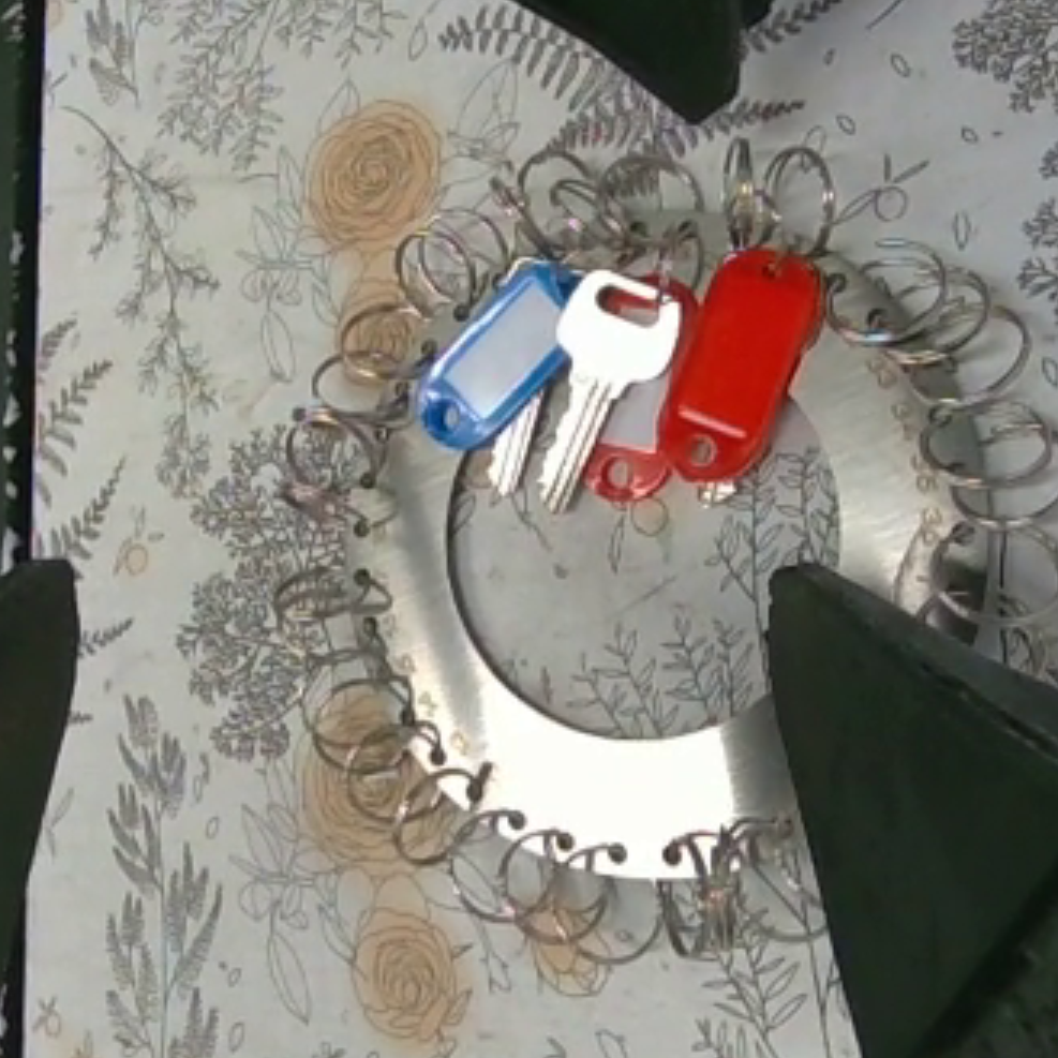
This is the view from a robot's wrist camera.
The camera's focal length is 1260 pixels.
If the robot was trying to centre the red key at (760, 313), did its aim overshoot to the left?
yes
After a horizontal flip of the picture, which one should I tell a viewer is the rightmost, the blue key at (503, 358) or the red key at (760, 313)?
the blue key
